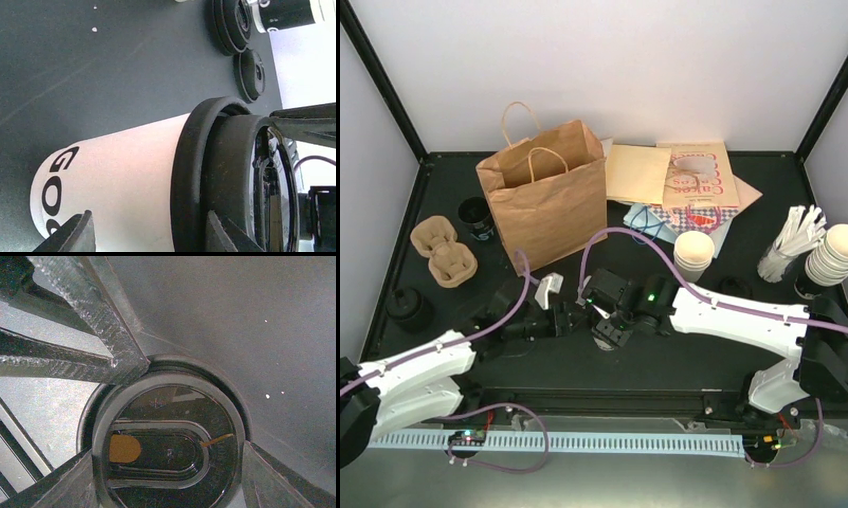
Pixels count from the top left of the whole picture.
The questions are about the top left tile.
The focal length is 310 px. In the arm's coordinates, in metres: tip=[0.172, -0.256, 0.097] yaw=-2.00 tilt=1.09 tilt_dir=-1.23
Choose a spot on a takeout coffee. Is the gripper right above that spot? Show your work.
Takeout coffee: pixel (124, 201)
Going straight down, the gripper lands at: (150, 230)
Error right in the picture ≈ 0.007 m, after correcting for the viewing angle (in raw pixels, the point is left of the landing spot)
Error up in the picture ≈ 0.009 m
Picture right, in the arm's axes = (cos(yaw), sin(yaw)) = (cos(-2.00), sin(-2.00)) = (-0.416, -0.909)
Picture up, in the arm's axes = (-sin(yaw), cos(yaw)) = (0.909, -0.416)
Move = error right × picture right + error up × picture up = 0.007 × (-0.416, -0.909) + 0.009 × (0.909, -0.416) = (0.005, -0.010) m
New position = tip + move = (0.172, -0.256) + (0.005, -0.010) = (0.177, -0.266) m
Distance to move = √(0.005² + (-0.010)²) = 0.011 m
Lined up (within 0.02 m)? 0.011 < 0.02, so yes
